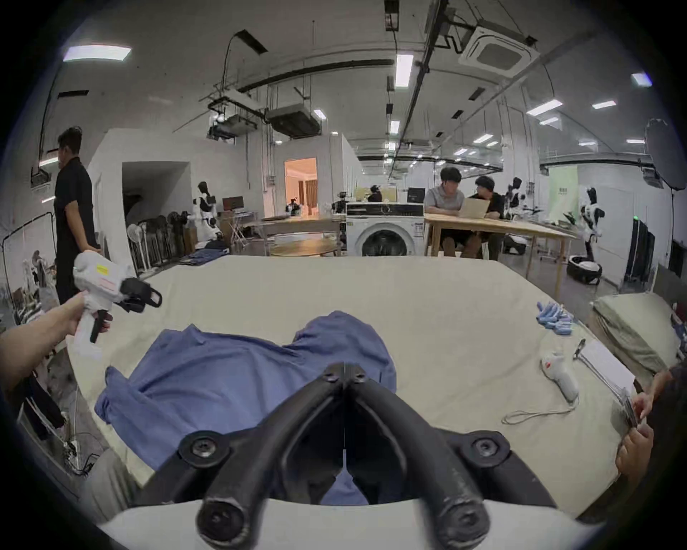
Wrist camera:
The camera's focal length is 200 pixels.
Measure the spot at pixel (x=298, y=169) to the spot at pixel (x=409, y=334), straight line. Report lengths in centimetres.
~712 centimeters

What's the straight distance from the spot at pixel (x=172, y=240) over to the spot at pixel (x=471, y=214) (centimetres)?
~576 centimeters

Distance of the spot at pixel (x=409, y=334) from the lens (centimetres)?
~44 centimeters

hey which is further back, the spot at pixel (x=349, y=149) or the spot at pixel (x=471, y=214)
the spot at pixel (x=349, y=149)

Which sits closer to the camera, the spot at pixel (x=243, y=197) or the spot at pixel (x=429, y=139), in this frame?
the spot at pixel (x=243, y=197)

The spot at pixel (x=298, y=169) and the spot at pixel (x=172, y=240): which is further from the camera?
the spot at pixel (x=298, y=169)

The spot at pixel (x=243, y=197) to the spot at pixel (x=429, y=139), how far (centimetres)?
~747 centimeters

